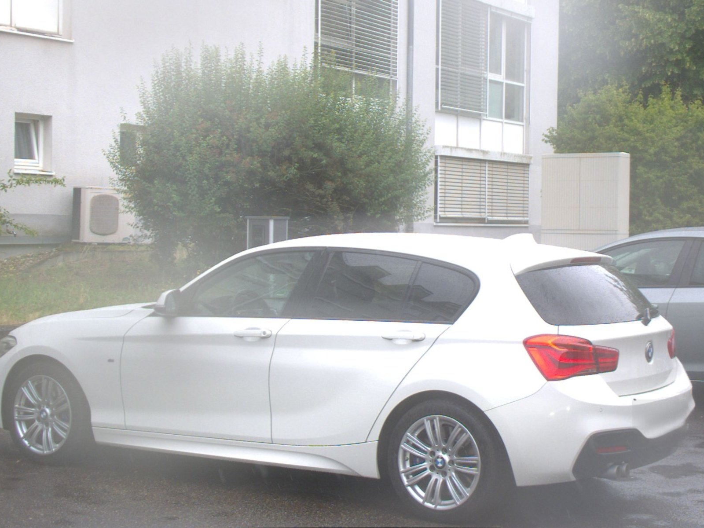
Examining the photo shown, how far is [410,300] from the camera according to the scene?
769 cm

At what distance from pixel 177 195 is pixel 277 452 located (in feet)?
24.7

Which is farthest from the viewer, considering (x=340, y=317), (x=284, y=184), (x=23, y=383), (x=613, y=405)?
(x=284, y=184)

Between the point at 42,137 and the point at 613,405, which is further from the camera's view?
the point at 42,137

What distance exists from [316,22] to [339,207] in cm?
920

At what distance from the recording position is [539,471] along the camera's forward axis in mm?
7274

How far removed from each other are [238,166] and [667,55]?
1048 inches

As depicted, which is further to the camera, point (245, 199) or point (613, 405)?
point (245, 199)

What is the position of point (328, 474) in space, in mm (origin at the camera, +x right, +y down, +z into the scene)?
(-124, 1096, 7918)

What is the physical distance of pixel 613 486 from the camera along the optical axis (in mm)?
7357

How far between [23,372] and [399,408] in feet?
8.81

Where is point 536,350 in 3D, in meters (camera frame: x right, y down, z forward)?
(0.91, 0.42, 7.40)

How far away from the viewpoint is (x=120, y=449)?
8.74 meters

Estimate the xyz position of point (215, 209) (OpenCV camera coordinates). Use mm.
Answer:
(-1371, -546, 15196)

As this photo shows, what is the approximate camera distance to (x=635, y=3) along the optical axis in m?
42.4

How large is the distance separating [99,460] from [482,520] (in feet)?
8.96

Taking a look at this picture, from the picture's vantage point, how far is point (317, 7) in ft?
79.5

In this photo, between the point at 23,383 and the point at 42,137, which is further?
the point at 42,137

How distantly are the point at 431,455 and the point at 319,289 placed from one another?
1.05 meters

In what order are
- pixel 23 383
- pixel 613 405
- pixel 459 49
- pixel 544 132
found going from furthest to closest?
pixel 544 132 > pixel 459 49 > pixel 23 383 > pixel 613 405

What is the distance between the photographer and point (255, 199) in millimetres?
15468

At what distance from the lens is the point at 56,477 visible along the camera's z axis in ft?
28.7

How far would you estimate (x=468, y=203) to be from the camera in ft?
95.3
